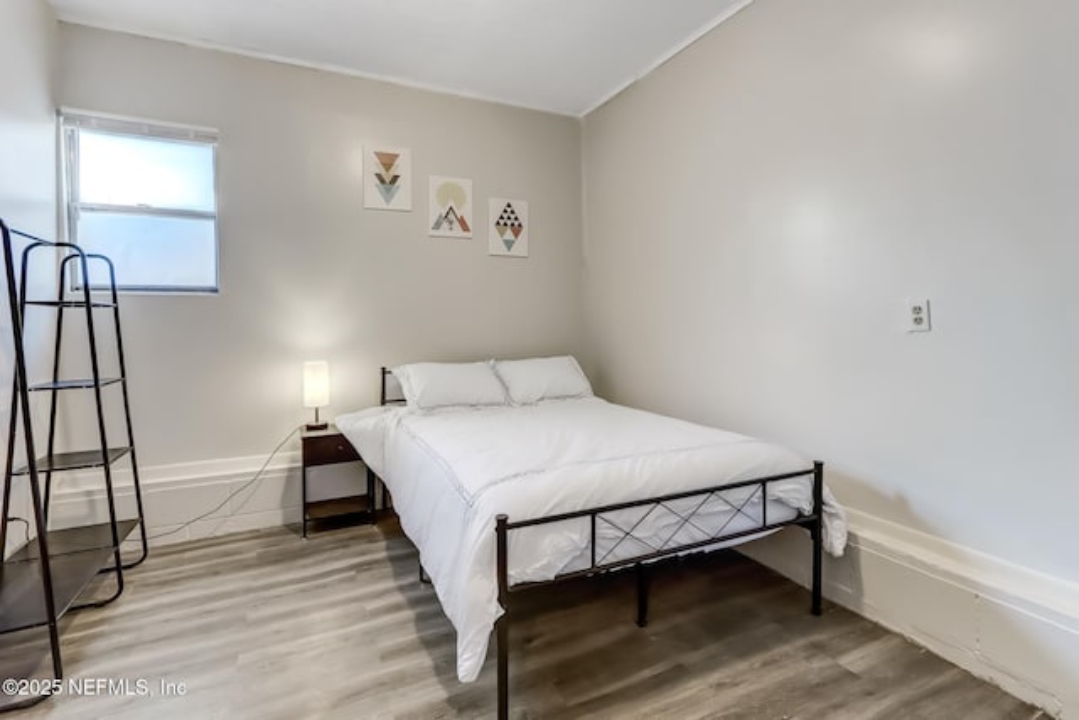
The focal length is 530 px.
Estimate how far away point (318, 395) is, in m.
3.051
